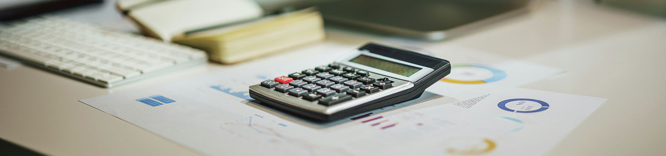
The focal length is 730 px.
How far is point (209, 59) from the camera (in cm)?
66.4
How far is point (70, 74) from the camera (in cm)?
59.5
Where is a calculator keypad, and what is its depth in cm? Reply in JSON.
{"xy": [328, 85], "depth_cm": 51.0}
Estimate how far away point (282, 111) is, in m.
0.504
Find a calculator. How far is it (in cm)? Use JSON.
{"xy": [353, 83], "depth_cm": 51.1}
